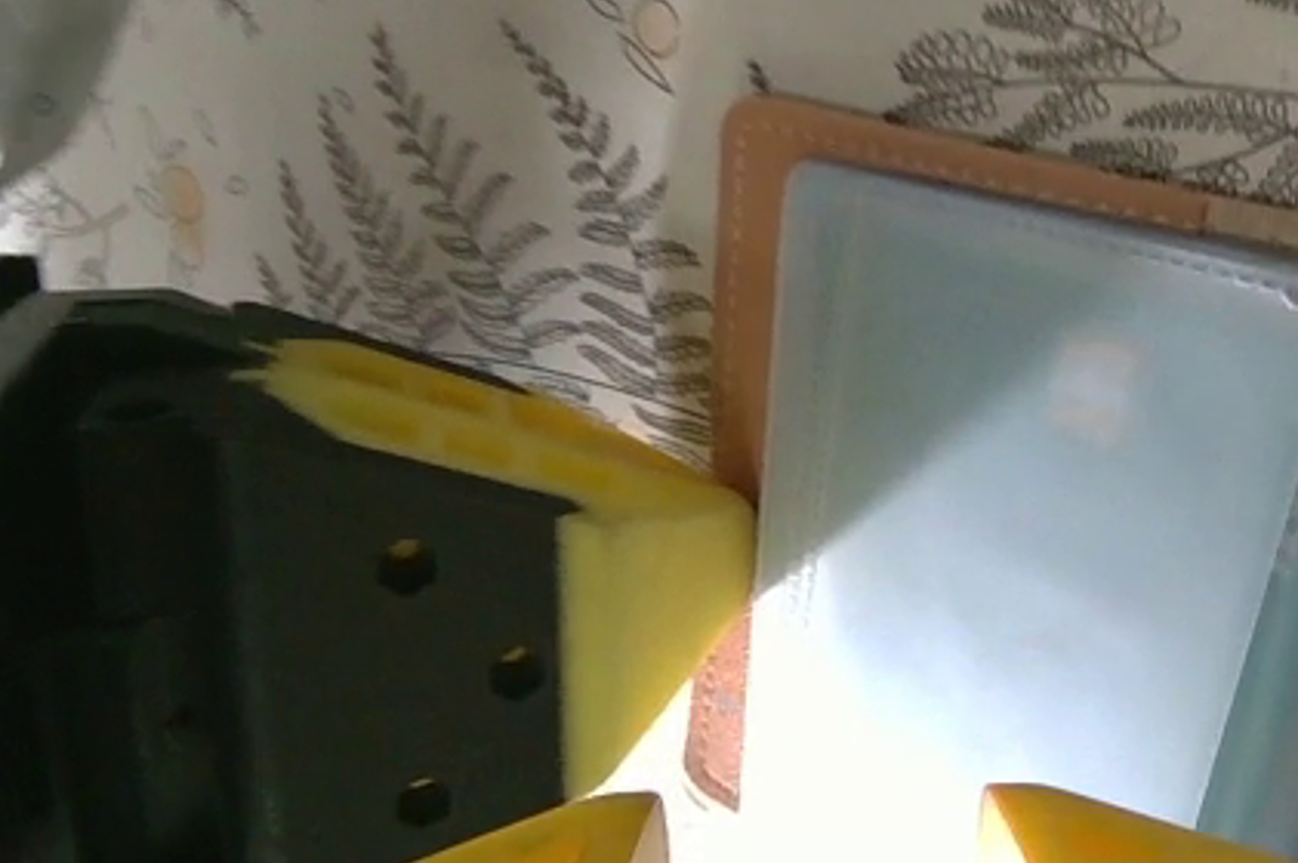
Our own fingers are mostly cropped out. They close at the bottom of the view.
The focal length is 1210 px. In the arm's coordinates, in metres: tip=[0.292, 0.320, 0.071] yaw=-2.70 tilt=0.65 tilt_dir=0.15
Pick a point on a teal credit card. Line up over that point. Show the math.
Teal credit card: pixel (1290, 636)
Going straight down, the gripper lands at: (1071, 626)
Error right in the picture ≈ 0.022 m
Error up in the picture ≈ 0.004 m
Picture right, in the arm's axes = (cos(yaw), sin(yaw)) = (cos(-2.70), sin(-2.70)) = (-0.904, -0.427)
Picture up, in the arm's axes = (-sin(yaw), cos(yaw)) = (0.427, -0.904)
Move = error right * picture right + error up * picture up = 0.022 * (-0.904, -0.427) + 0.004 * (0.427, -0.904) = (-0.018, -0.013) m
Target = tip + move = (0.292, 0.320) + (-0.018, -0.013) = (0.274, 0.307) m
Distance to move = sqrt((-0.018)^2 + (-0.013)^2) = 0.022 m
Lined up to begin with (within 0.02 m)? 0.022 >= 0.02, so no
